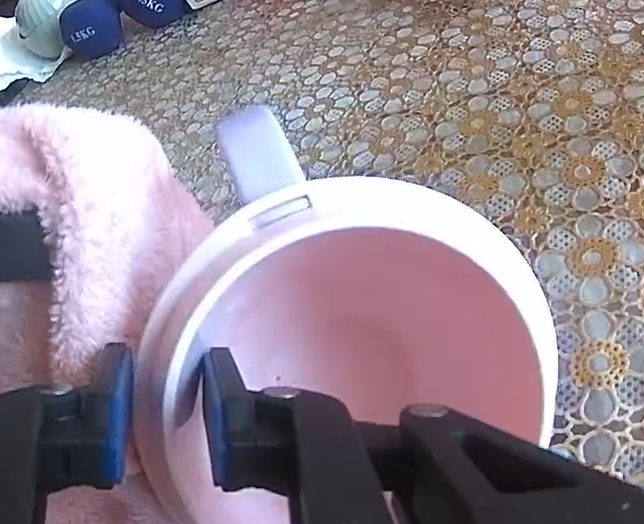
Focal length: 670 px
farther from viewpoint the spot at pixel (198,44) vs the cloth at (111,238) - The spot at pixel (198,44)
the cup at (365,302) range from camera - 16.2cm
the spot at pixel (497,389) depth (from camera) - 14.4cm
